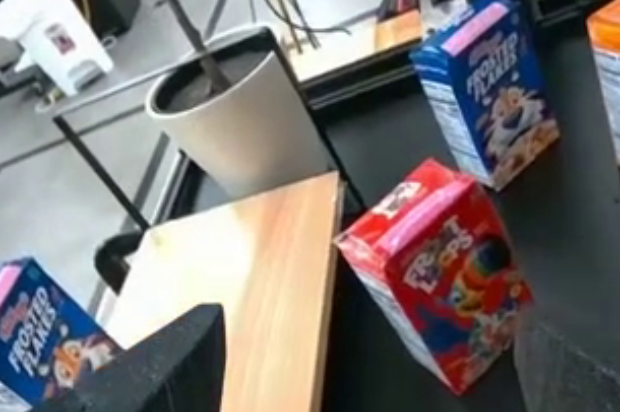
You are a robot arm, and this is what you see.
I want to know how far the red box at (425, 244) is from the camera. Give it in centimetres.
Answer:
33.6
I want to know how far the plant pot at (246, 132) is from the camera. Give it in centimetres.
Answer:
53.6
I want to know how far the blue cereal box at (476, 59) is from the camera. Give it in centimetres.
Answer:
44.5
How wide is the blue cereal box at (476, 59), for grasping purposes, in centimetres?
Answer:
8.0
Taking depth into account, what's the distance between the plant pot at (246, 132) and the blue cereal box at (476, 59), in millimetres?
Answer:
192
